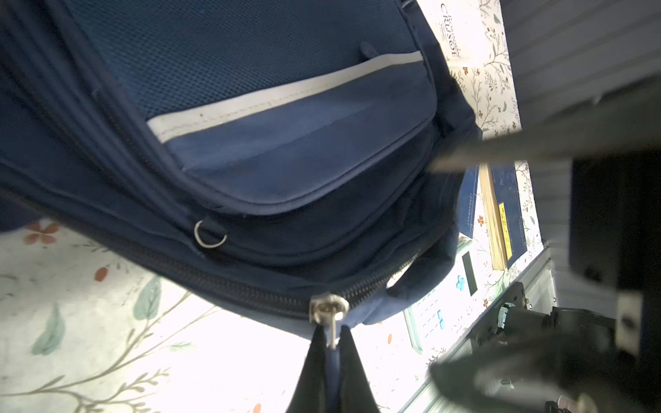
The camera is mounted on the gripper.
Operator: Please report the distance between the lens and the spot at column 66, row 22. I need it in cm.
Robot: 8.4 cm
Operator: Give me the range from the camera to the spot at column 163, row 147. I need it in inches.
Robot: 3.5 in
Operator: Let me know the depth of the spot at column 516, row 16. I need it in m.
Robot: 0.543 m
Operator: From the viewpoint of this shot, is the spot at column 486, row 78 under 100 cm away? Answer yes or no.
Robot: yes
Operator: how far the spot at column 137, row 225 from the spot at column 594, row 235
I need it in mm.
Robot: 183 mm
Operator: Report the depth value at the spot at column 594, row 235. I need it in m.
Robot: 0.095 m
